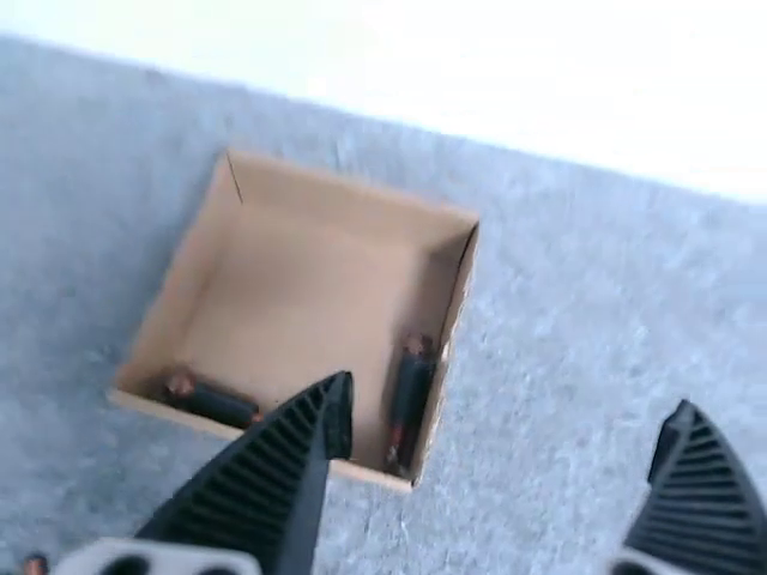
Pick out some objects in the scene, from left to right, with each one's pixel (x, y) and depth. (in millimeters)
1. black cylindrical battery: [183, 389]; 291 mm
2. open cardboard box: [287, 277]; 338 mm
3. black cylindrical battery: [415, 373]; 305 mm

